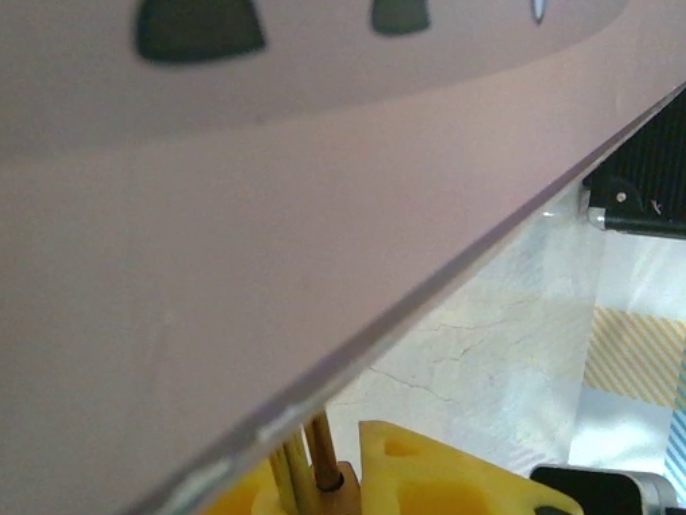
The spot at pixel (105, 507) closer than 2 centimeters to the lens?
=> no
Is it the case that the spot at pixel (537, 418) lies farther from the camera than the spot at pixel (603, 323)?
=> no
The spot at pixel (628, 249) vs the spot at pixel (561, 223), which is nearer the lens?
=> spot at pixel (561, 223)
The spot at pixel (562, 265) farther than the spot at pixel (497, 343) by in cm?
=> 9.4
